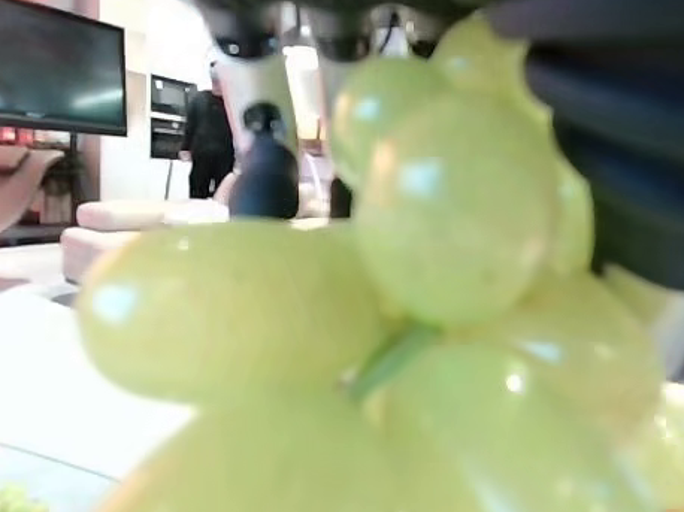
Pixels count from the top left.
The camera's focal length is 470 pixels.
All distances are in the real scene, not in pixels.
Q: How far is point column 318, row 435 to point column 197, row 476?
A: 2 cm
Q: Determine the distance from point column 259, row 66 to point column 150, row 311.
a: 8 cm
b: 16 cm
A: a
Q: Distance from point column 181, row 378 to point column 187, row 276?
A: 1 cm
Q: Which has the larger distance to the camera, point column 259, row 66 or point column 181, row 378?
a: point column 259, row 66
b: point column 181, row 378
A: a
Q: Which of point column 150, row 311 or point column 239, row 126 is the shorter distance from the camera?
a: point column 150, row 311
b: point column 239, row 126
A: a
Q: how far away is point column 187, row 276 from the camera in this shot
a: 2 cm
b: 3 cm
c: 5 cm
d: 10 cm
A: c
